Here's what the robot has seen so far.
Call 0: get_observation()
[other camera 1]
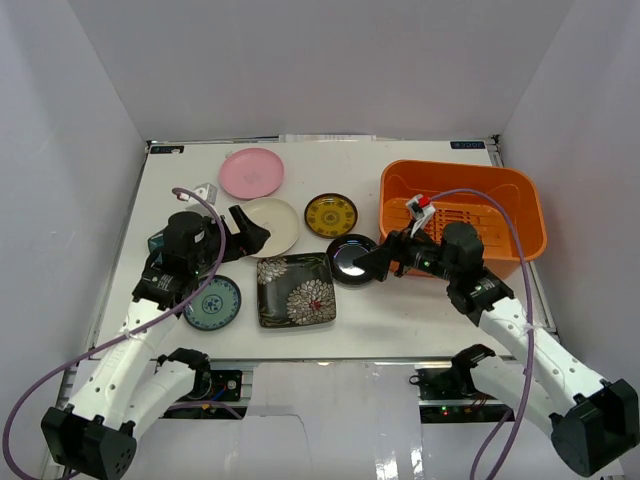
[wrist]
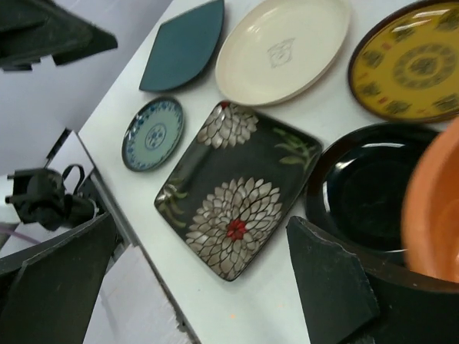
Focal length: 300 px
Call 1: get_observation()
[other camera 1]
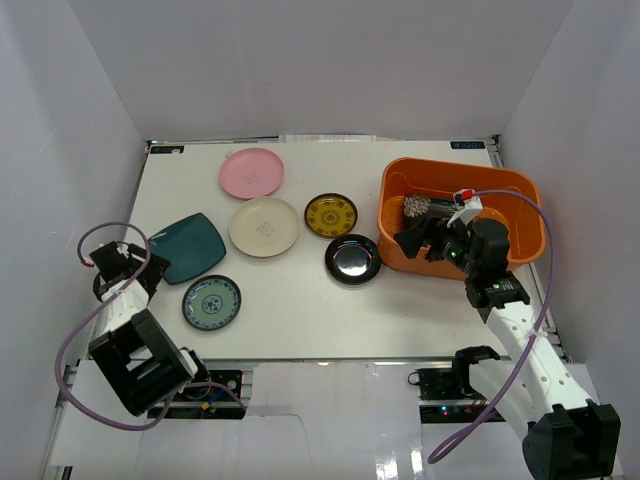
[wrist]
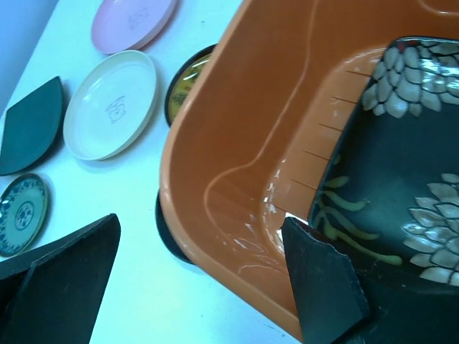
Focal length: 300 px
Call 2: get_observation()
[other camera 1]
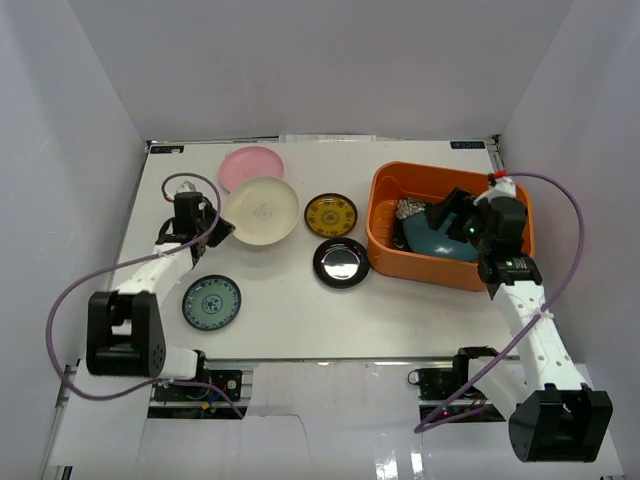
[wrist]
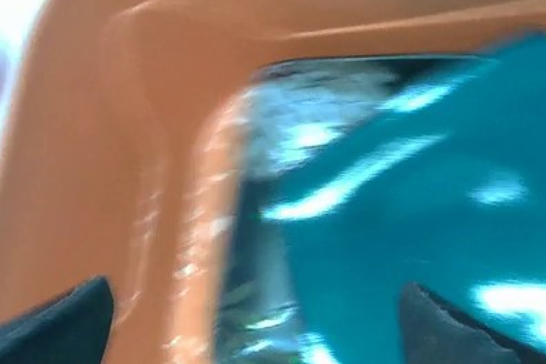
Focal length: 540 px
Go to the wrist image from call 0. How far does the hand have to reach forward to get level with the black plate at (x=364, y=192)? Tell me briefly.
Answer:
Looks like 4 in.
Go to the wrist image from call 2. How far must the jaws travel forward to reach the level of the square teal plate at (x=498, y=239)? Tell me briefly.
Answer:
Something like 3 in.
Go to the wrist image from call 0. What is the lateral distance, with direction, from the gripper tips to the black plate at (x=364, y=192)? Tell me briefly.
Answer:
Roughly 6 in right.
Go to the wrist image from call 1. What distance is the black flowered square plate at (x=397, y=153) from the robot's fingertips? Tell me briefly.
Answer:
Roughly 7 in.
